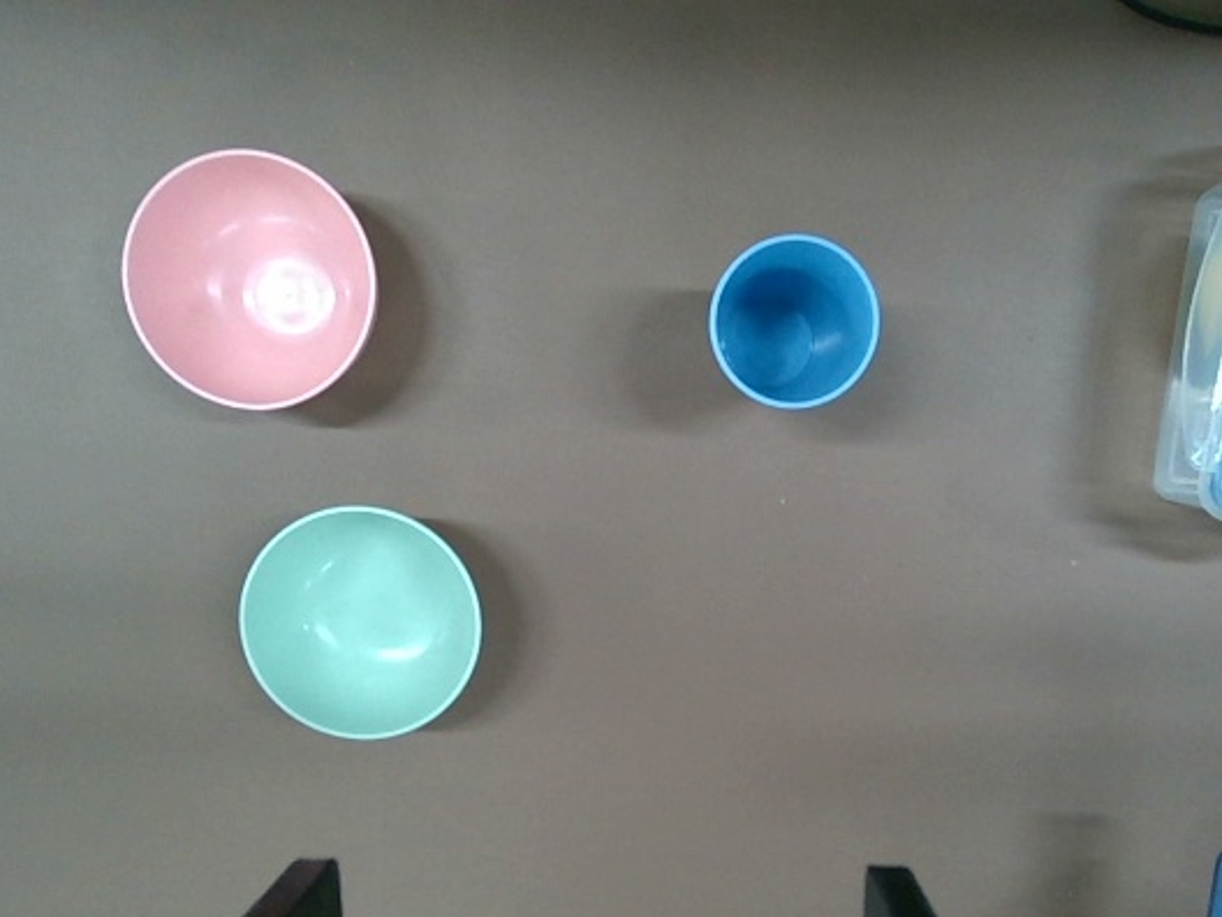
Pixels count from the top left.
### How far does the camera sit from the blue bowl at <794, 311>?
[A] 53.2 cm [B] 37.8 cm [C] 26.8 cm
A

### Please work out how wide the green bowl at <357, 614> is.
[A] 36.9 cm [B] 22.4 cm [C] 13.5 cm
C

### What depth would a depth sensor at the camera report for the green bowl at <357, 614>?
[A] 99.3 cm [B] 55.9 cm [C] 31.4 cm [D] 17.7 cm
B

